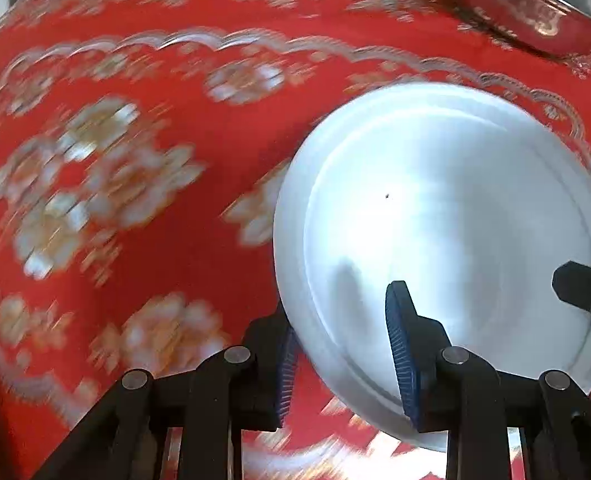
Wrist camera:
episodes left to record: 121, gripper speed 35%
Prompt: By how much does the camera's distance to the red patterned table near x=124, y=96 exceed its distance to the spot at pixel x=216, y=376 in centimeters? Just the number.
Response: 13.3

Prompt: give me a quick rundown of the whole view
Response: A smooth white bowl sits on a shiny red cloth with a gold and white floral pattern. Black gripper fingers are at the bottom, with one reaching over the bowl's rim. Part of a shiny red object shows at the top right corner.

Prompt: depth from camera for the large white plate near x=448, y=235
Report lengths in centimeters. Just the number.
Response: 14.7

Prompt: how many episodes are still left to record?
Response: 121 episodes

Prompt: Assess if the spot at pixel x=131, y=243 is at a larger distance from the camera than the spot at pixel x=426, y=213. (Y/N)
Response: Y

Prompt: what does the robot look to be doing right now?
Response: Probably gripping a dish by its rim

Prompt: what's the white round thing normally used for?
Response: Holding or serving food

